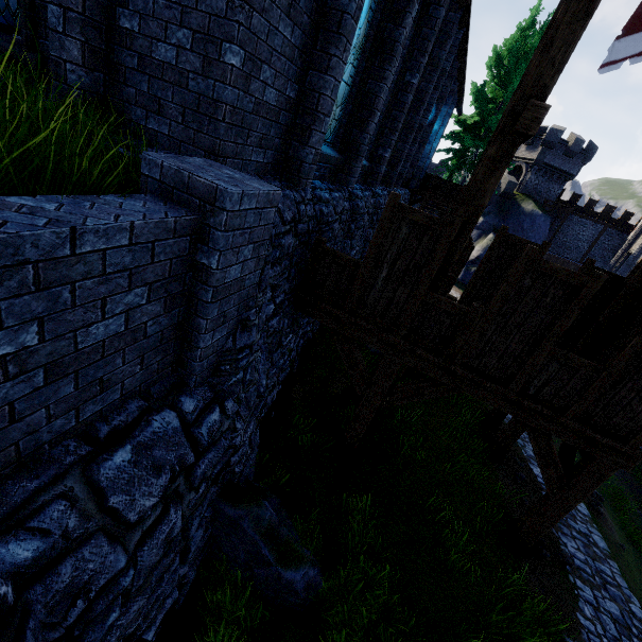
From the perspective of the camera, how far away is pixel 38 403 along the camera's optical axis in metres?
2.32

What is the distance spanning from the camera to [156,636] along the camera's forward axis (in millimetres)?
3978

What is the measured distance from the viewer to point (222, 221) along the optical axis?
3000mm

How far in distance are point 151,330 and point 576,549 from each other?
1023 cm

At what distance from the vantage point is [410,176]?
58.5 ft

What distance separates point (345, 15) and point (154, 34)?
8.41 feet

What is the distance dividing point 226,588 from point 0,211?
5.06 metres

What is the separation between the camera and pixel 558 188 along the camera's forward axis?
135 feet

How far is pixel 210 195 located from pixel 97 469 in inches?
97.9

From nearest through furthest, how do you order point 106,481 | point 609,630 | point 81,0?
point 106,481 → point 81,0 → point 609,630

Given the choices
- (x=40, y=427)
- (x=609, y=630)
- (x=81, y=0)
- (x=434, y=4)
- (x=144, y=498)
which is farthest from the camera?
(x=434, y=4)

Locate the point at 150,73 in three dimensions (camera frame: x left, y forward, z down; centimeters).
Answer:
(208, 415, -300)

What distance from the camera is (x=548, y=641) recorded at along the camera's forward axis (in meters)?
5.37

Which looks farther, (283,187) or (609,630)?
(609,630)

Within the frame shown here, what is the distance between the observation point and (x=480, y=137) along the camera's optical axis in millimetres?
23781

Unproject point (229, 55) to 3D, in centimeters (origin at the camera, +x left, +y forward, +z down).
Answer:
(101, 376, -290)

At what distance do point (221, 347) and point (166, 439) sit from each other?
3.85ft

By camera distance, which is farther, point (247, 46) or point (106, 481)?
point (247, 46)

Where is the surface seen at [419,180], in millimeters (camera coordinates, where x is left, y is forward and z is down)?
(-6574, 23146, -9349)

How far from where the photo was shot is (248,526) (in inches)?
182

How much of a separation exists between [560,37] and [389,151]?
22.2 ft

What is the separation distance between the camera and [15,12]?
14.9 ft

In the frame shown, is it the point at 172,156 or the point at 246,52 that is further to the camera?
the point at 246,52
